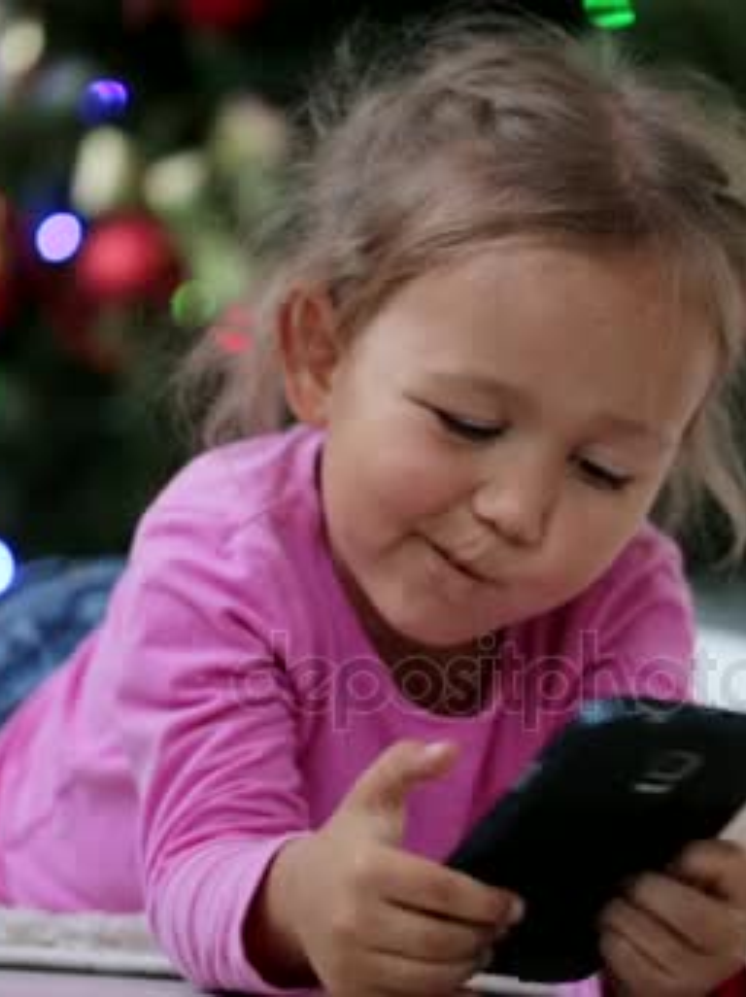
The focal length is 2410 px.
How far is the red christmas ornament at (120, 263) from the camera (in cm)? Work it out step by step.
Opposite edges: (74, 260), (179, 260)
Real size ≈ 10.1 cm
Size in pixels = 179 - 74 = 105 px
Depth = focal length × real size / size in pixels = 2410 × 10.1 / 105 = 231.8 cm
